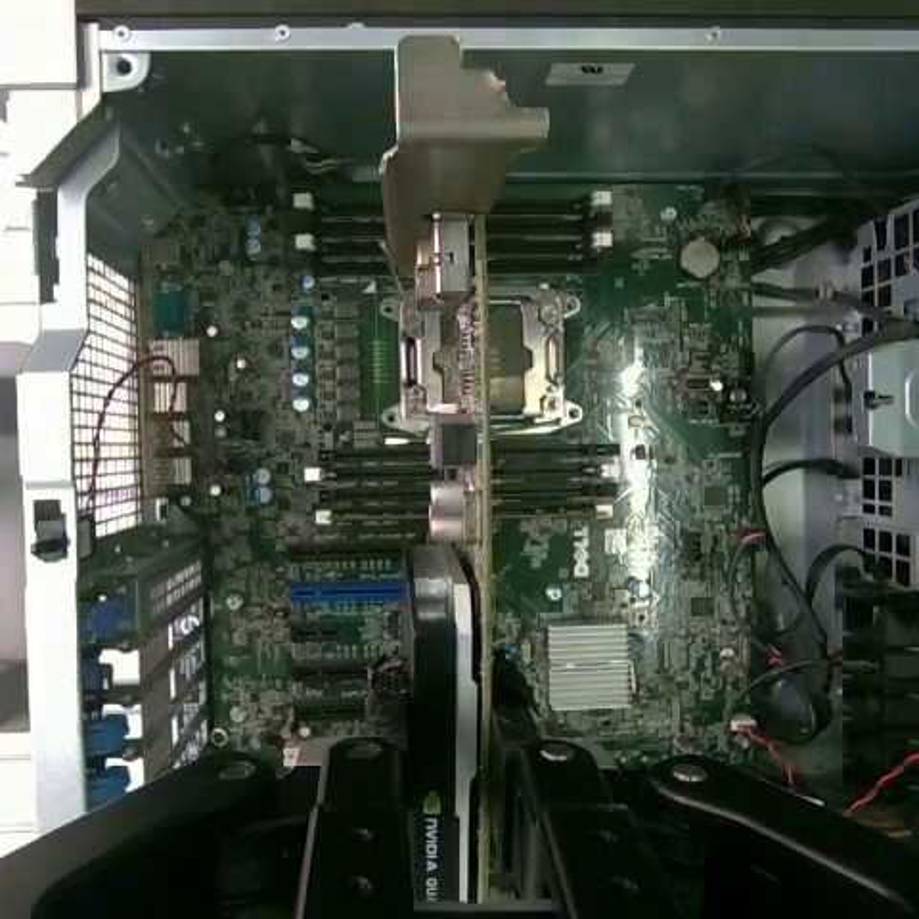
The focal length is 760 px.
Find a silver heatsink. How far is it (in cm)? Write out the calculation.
Position in the image: (584, 665)
Edges: (590, 623), (590, 711)
Size in pixels = 711 − 623 = 88 px
Physical size ≈ 4.6 cm
Distance = focal length × physical size ÷ size in pixels = 760 × 4.6 ÷ 88 = 39.7 cm
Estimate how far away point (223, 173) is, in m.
0.355
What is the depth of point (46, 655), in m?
0.235
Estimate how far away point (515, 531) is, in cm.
39.0
